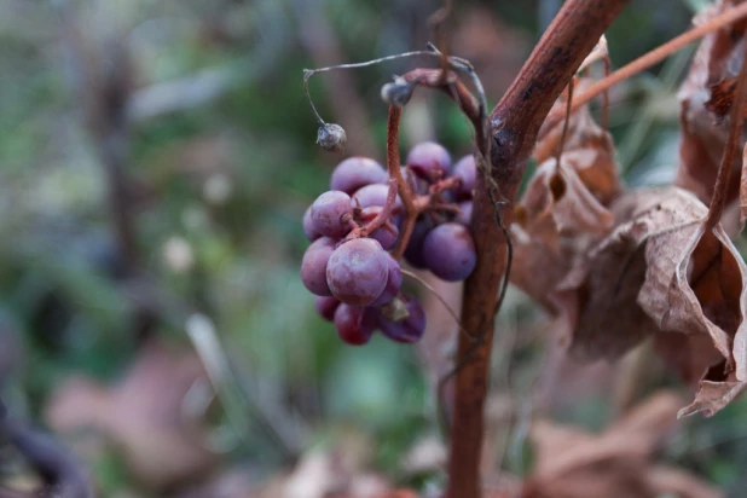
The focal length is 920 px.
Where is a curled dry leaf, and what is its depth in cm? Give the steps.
Pixel: (562, 207)
Opposite edges: (538, 301), (584, 81)
Span in pixels = sqrt((584 - 538)**2 + (301 - 81)**2) = 225 px
Actual span ~ 5.8 cm
Depth = focal length * actual span / span in pixels = 920 * 5.8 / 225 = 23.7 cm
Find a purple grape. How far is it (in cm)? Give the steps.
Pixel: (358, 271)
Opposite edges: (347, 303), (370, 238)
Span in pixels = sqrt((370 - 347)**2 + (303 - 238)**2) = 69 px
Actual span ~ 1.4 cm
Depth = focal length * actual span / span in pixels = 920 * 1.4 / 69 = 18.7 cm
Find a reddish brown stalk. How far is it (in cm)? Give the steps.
Pixel: (399, 180)
Opposite edges: (392, 105), (401, 256)
Span in pixels = sqrt((401 - 392)**2 + (256 - 105)**2) = 151 px
Actual span ~ 3.1 cm
Depth = focal length * actual span / span in pixels = 920 * 3.1 / 151 = 18.9 cm
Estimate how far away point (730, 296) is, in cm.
21.2
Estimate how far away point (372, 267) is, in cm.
18.1
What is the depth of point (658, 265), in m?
0.21
